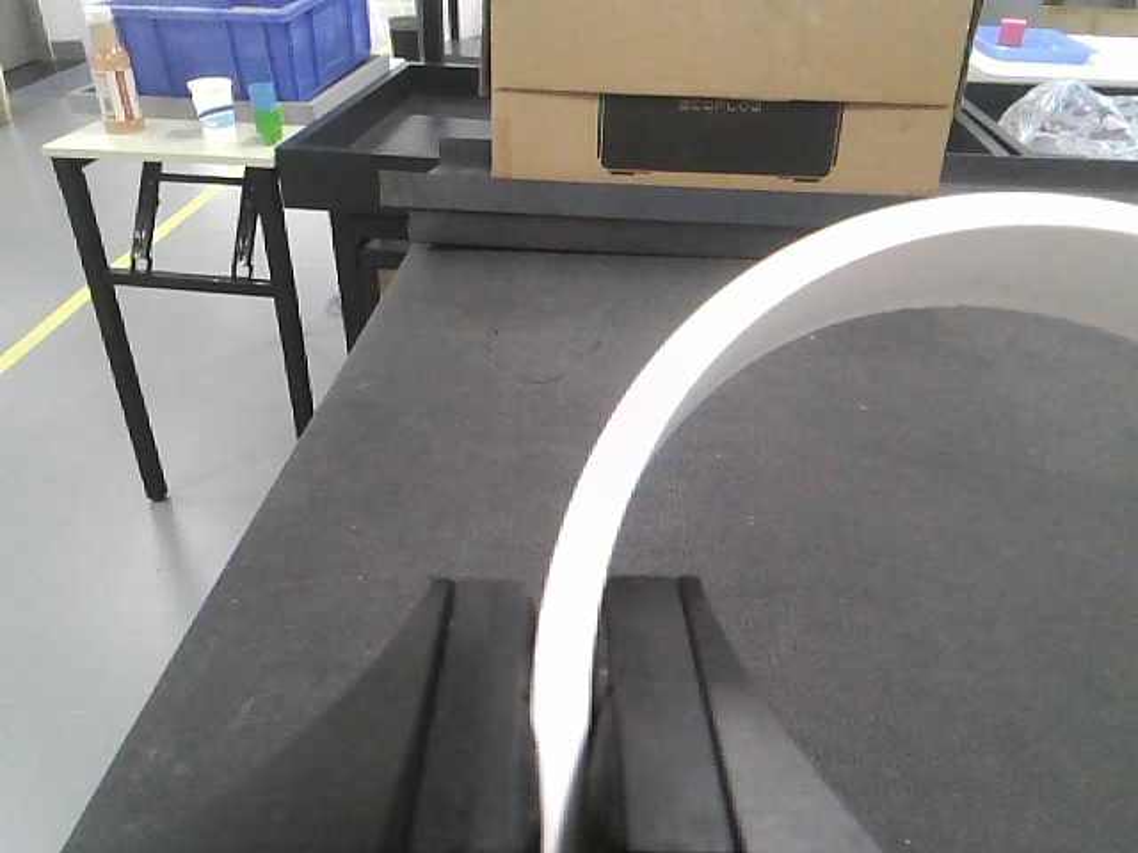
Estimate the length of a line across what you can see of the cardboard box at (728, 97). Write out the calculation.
True size ≈ 49.4 cm
Endpoints: (491, 97), (959, 97)
Size in pixels = 959 - 491 = 468 px
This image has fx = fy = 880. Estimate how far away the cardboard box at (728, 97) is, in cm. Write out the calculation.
Depth = focal length · true size / size in pixels = 880 · 49.4 / 468 = 92.9 cm
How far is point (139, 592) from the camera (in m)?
1.74
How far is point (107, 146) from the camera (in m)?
1.54
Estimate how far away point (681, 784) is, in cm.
7.1
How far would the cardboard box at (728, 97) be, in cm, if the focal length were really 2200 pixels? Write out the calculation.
Depth = focal length · true size / size in pixels = 2200 · 49.4 / 468 = 232.2 cm
